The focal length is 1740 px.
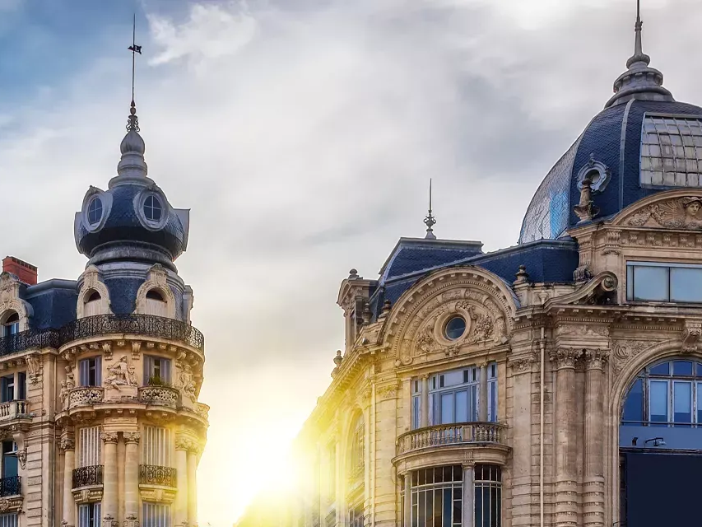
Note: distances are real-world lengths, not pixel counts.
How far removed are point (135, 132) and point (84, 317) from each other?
27.4 feet

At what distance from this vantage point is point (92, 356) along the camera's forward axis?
5488 cm

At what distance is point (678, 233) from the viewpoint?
149 feet

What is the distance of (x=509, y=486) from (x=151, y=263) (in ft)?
59.6

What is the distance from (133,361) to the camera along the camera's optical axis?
54604 mm

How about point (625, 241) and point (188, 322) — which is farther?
point (188, 322)

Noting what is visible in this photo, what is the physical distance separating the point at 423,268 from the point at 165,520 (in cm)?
1184

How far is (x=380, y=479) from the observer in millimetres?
47358

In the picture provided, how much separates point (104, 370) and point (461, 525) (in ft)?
48.8

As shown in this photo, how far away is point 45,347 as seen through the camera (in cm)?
5516

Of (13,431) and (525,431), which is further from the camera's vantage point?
(13,431)

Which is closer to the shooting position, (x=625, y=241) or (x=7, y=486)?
(x=625, y=241)

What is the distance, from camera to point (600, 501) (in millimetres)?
43666

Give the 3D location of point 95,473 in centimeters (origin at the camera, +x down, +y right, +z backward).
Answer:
(651, -793, -5367)

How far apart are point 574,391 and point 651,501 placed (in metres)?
3.34

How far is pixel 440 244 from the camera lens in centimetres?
5157

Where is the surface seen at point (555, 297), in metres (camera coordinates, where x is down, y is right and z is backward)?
(0.86, 5.14, -44.59)

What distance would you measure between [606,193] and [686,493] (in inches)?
341

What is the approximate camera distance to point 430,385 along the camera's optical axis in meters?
46.6

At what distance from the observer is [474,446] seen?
4418cm

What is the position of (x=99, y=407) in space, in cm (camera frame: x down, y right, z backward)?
(444, -774, -5344)
